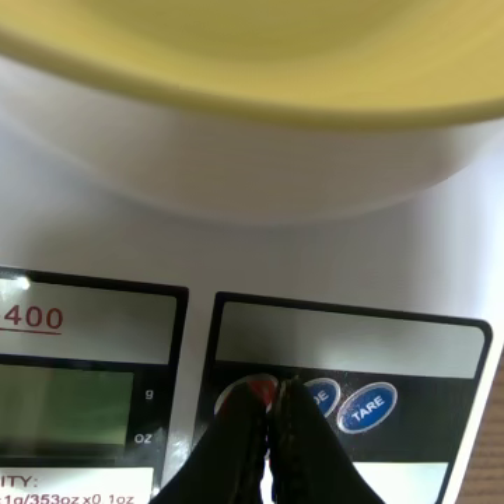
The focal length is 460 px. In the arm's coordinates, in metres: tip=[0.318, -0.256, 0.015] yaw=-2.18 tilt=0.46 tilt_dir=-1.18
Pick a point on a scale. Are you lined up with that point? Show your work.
Scale: pixel (52, 315)
Going straight down, the gripper lands at: (265, 408)
Error right in the picture: about -0.042 m
Error up in the picture: about 0.022 m
Picture right, in the arm's axes = (cos(yaw), sin(yaw)) = (cos(-2.18), sin(-2.18)) = (-0.572, -0.820)
Picture up, in the arm's axes = (-sin(yaw), cos(yaw)) = (0.820, -0.572)
Move = error right * picture right + error up * picture up = -0.042 * (-0.572, -0.820) + 0.022 * (0.820, -0.572) = (0.042, 0.022) m
Target = tip + move = (0.318, -0.256) + (0.042, 0.022) = (0.360, -0.234) m
Length of the move = sqrt(0.042^2 + 0.022^2) = 0.047 m
Lined up (within 0.02 m)? 0.047 >= 0.02, so no
